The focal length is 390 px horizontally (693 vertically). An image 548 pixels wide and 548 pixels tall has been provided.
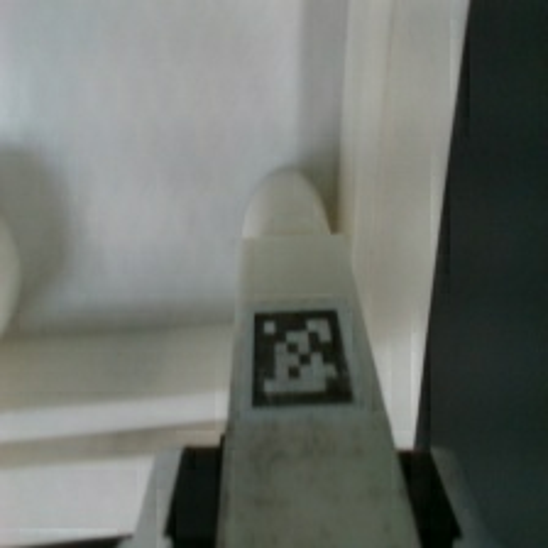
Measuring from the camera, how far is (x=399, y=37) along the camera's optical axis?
0.105 meters

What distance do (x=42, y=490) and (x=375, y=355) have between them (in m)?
0.122

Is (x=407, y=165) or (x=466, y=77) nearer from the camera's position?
(x=407, y=165)

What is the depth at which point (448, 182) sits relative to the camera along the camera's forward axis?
14.7 cm

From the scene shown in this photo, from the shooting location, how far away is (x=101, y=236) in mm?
141

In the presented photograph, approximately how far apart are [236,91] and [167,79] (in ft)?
0.074

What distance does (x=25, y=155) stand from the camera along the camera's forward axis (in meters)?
0.133

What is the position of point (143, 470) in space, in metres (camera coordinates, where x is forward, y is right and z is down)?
(0.140, -0.049, 0.041)

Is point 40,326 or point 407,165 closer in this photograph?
point 407,165

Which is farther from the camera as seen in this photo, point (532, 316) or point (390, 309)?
point (532, 316)

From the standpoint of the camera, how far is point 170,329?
0.151m

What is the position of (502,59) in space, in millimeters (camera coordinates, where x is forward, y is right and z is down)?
(136, 79, -41)

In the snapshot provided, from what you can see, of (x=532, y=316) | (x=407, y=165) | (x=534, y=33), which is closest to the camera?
(x=407, y=165)

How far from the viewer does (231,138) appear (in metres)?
0.135

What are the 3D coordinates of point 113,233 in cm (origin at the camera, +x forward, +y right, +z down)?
(14.1, -6.0, -0.7)

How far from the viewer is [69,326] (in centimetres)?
14.9

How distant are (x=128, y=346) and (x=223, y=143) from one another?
57 mm

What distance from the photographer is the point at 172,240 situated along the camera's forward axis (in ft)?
0.469

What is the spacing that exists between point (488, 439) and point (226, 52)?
0.154 metres

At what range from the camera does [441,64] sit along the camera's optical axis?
0.349ft

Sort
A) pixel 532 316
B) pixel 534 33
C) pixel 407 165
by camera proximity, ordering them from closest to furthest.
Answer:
pixel 407 165
pixel 534 33
pixel 532 316

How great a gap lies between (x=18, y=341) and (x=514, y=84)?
7.54 inches

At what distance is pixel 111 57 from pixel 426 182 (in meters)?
0.102
